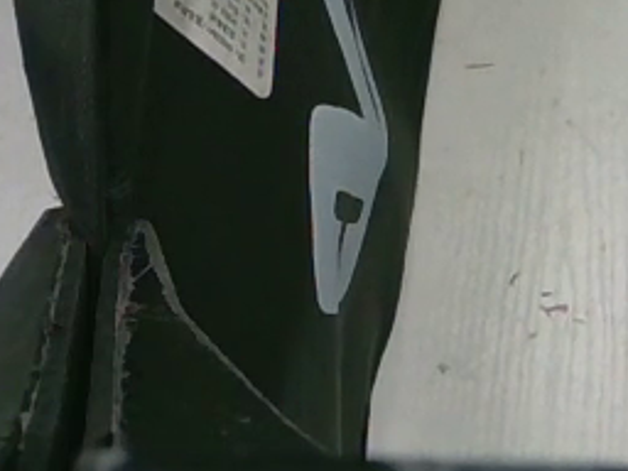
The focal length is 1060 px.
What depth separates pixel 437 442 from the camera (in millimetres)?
379

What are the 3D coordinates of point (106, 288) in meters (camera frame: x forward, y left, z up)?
(0.114, 0.023, -0.006)

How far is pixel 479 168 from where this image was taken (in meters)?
0.382

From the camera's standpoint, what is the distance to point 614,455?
0.382 m

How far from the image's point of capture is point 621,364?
15.06 inches

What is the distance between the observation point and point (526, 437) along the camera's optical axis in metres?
0.381

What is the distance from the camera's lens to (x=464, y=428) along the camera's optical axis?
1.247 ft

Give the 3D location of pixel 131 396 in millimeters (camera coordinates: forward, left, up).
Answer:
(86, 15, -13)

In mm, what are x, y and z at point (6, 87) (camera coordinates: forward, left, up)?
(377, 113, 54)

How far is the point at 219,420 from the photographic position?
8.3cm

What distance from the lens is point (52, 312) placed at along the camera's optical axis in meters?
0.104

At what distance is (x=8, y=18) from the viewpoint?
377 millimetres
